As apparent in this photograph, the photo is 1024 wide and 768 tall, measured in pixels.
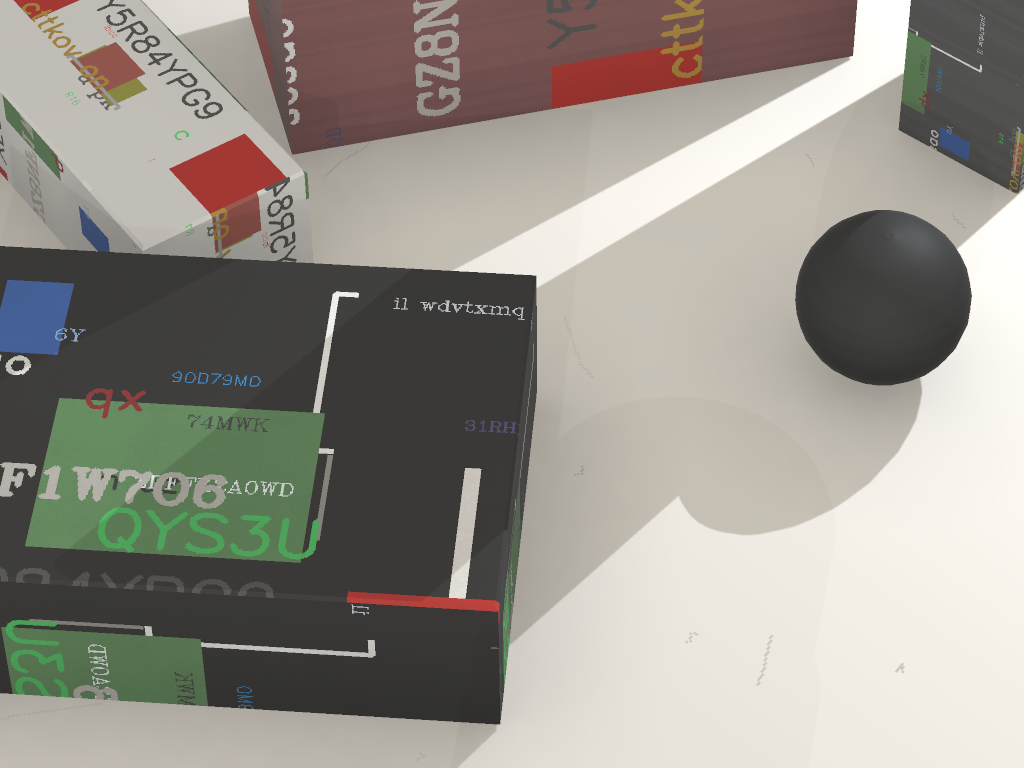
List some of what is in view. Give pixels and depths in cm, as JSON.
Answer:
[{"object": "ball", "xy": [883, 297], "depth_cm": 86.5}]

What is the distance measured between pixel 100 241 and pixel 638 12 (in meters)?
0.155

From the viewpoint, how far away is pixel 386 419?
833mm

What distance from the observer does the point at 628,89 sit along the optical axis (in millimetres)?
966

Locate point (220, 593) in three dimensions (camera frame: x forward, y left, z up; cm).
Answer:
(79.9, 6.4, -4.6)

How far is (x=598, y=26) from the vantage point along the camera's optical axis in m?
0.947

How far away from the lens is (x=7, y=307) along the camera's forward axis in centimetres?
85.8

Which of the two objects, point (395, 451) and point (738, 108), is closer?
point (395, 451)

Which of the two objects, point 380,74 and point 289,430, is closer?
point 289,430

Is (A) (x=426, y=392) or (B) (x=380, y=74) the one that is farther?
(B) (x=380, y=74)

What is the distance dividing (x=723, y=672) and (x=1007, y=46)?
0.185 metres

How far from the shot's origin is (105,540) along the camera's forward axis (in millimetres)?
808

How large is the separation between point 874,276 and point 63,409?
19.5cm

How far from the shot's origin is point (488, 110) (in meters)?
0.959

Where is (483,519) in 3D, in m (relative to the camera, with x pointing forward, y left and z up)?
(0.812, 0.006, -0.030)

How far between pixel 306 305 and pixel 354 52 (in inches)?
3.96

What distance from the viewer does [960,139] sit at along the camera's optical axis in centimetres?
94.3

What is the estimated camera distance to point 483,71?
94.9 cm
